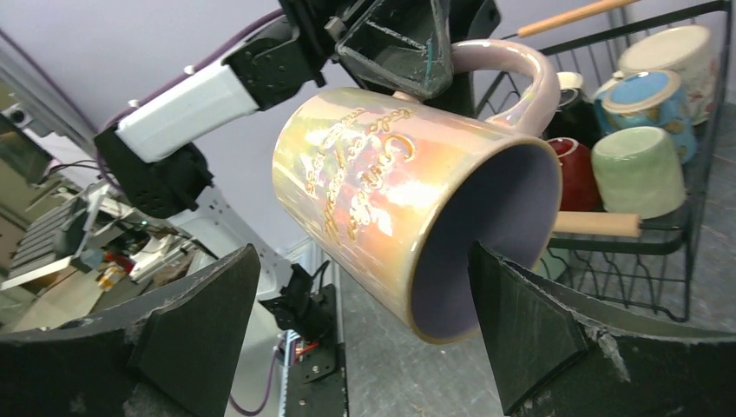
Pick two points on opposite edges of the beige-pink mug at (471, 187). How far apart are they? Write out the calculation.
True span ~ 11.0 cm
Opposite edges: (365, 90), (541, 251)
Span in the image = sqrt((541 - 365)**2 + (251 - 90)**2) = 239 px
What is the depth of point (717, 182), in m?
0.484
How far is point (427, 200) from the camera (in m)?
0.116
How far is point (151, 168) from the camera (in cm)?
44.1
